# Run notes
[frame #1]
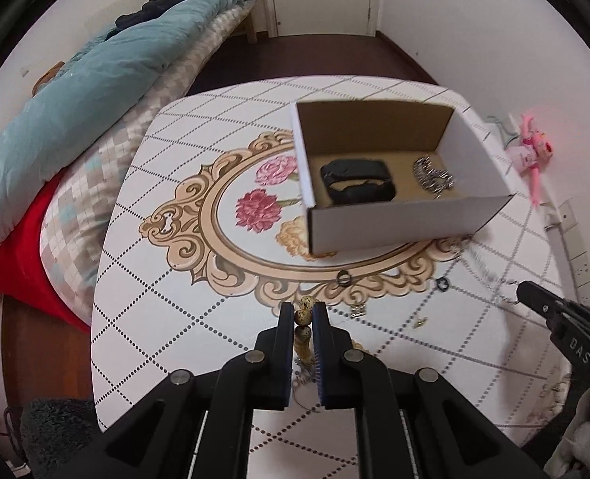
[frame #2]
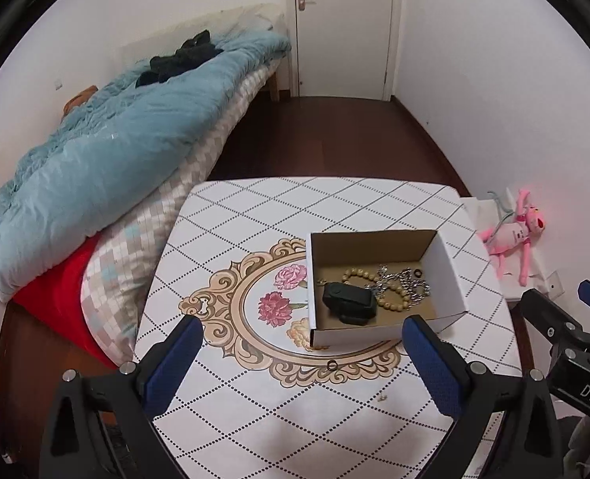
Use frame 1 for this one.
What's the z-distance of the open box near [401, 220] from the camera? The open box near [401, 220] sits about 0.162m away.
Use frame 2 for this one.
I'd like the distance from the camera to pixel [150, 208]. That's 0.410m.
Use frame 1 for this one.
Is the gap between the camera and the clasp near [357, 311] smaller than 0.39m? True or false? true
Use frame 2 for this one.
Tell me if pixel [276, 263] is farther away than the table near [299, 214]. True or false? false
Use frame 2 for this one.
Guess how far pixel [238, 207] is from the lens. The camera is 0.417m from pixel [238, 207].
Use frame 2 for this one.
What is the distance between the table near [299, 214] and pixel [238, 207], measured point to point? Roughly 0.109m in a straight line.
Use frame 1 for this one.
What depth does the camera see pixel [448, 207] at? The depth is 0.149m.
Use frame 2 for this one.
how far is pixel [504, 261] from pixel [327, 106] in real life Estimated: 1.727m.
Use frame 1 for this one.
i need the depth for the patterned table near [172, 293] It's roughly 0.194m from the lens.
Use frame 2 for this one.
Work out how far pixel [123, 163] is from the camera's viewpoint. Close to 0.340m.
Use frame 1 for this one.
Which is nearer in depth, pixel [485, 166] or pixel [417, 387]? Pixel [417, 387], it seems.
